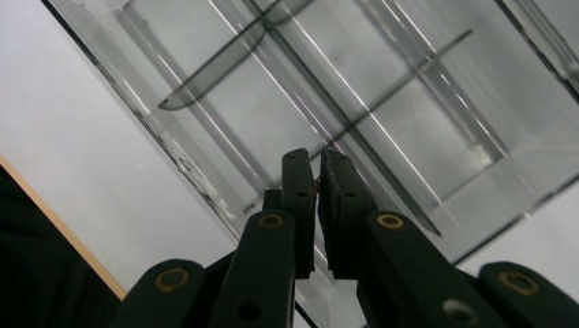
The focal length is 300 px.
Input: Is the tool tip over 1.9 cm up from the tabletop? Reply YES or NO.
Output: YES
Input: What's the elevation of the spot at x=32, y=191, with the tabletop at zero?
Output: 0.0 cm
